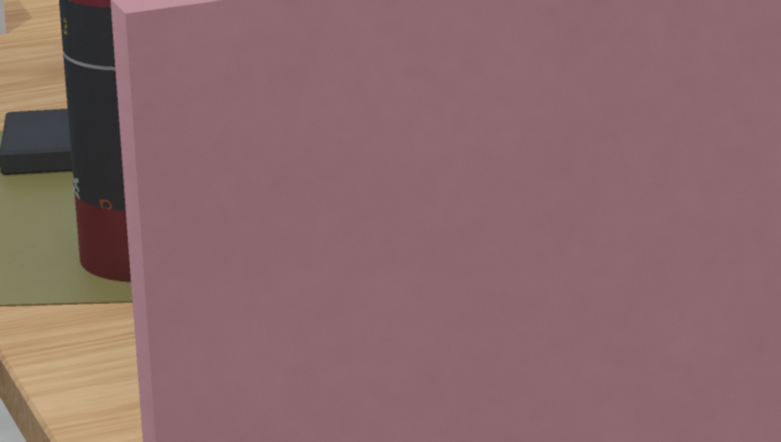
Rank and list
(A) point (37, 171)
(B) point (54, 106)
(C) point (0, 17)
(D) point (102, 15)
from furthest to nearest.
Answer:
(C) point (0, 17) > (B) point (54, 106) > (A) point (37, 171) > (D) point (102, 15)

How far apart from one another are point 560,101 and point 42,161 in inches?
24.27

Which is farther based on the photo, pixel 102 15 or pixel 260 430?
pixel 102 15

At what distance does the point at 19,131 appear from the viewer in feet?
5.465

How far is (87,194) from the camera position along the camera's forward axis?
58.22 inches

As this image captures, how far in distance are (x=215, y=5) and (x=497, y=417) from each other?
8.36 inches

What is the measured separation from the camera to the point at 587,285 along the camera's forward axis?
1.113m

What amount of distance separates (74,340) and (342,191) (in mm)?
391

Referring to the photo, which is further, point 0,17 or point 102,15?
point 0,17

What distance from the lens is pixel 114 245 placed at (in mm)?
1479

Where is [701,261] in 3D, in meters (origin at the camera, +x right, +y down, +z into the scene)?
(0.123, 0.016, 1.128)

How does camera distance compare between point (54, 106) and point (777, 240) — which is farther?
point (54, 106)

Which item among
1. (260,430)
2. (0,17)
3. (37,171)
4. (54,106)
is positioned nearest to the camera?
(260,430)

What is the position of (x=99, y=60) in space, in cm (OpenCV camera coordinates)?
(-14.7, -8.1, 144.2)

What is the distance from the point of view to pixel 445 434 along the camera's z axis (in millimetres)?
1113

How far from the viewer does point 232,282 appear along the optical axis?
1.058m

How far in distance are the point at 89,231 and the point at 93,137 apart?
0.055m

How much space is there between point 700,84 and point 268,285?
0.186 metres

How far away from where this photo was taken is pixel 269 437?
3.562 feet

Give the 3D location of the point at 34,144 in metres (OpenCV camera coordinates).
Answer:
(-0.206, -0.044, 1.644)

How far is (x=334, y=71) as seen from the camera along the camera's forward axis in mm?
1044

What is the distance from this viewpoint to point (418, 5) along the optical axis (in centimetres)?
104.7

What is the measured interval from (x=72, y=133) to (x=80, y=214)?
1.73 inches
